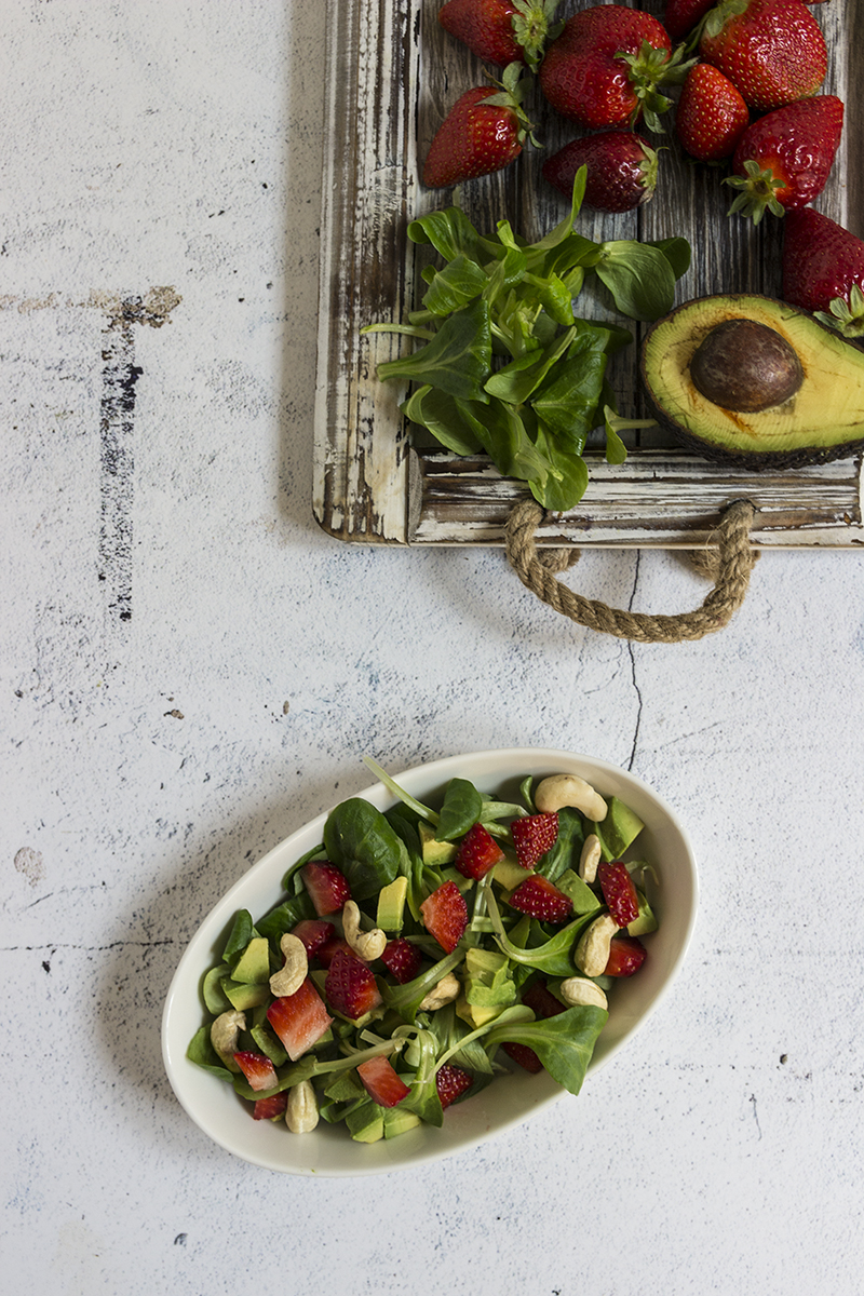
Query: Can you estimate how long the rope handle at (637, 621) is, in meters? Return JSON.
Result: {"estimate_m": 0.08}
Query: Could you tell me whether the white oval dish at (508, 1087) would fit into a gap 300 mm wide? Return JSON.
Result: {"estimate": true}
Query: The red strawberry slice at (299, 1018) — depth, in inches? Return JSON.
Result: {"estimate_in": 14}
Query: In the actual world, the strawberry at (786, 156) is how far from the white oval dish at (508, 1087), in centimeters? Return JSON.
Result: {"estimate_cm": 34}
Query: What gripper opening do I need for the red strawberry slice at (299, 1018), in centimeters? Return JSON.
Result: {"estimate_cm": 2}
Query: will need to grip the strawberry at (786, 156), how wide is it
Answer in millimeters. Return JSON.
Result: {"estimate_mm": 33}
